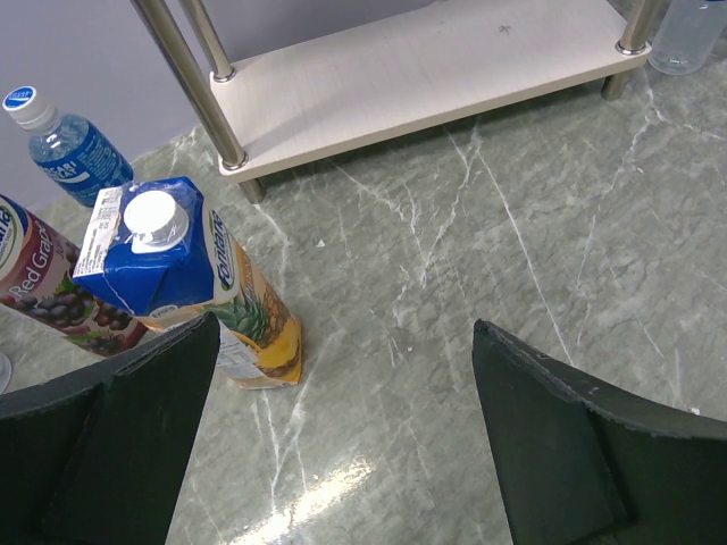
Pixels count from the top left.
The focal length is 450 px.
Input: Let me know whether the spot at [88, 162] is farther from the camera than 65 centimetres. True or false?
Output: False.
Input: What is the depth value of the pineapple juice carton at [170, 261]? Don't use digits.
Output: Twenty-four centimetres.
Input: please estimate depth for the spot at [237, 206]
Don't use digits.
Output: Fifty-five centimetres.
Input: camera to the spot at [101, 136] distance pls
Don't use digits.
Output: Forty-two centimetres.
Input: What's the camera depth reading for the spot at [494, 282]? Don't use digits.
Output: Forty-five centimetres.
